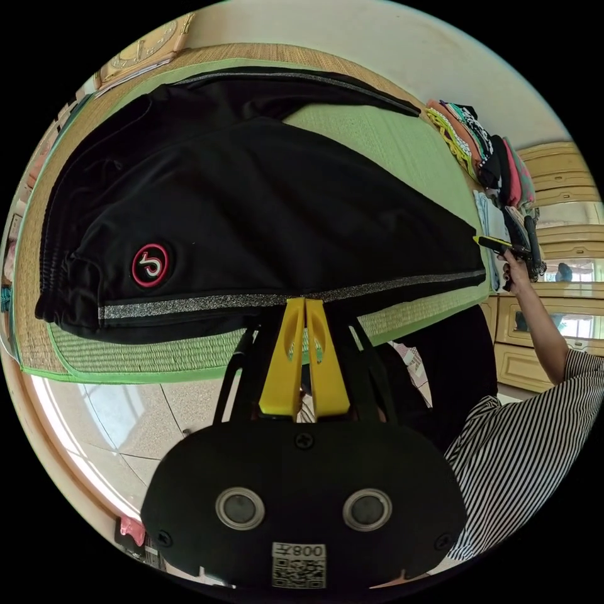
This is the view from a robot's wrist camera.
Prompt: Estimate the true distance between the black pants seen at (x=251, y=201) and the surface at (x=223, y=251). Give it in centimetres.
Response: My estimate is 7.7cm.

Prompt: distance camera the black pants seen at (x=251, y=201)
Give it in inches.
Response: Maybe 8.0in.

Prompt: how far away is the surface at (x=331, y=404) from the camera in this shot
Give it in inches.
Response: The depth is 2.5in.

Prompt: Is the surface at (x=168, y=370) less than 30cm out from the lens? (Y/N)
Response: Y

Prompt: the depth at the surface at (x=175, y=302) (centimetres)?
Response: 17.7cm.

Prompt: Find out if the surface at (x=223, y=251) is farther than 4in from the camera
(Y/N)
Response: Y

